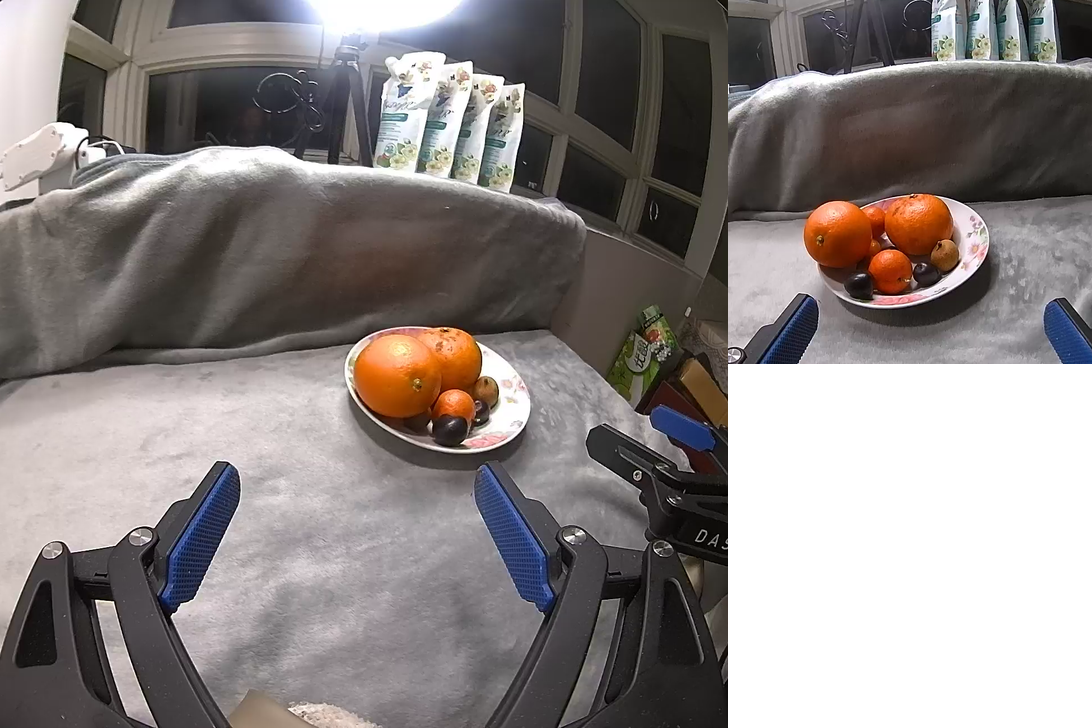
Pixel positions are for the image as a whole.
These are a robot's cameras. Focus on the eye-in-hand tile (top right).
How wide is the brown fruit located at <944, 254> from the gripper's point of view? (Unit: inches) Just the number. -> 1.1
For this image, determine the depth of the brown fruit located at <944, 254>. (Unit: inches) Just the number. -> 10.1
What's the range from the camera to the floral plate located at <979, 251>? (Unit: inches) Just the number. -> 10.1
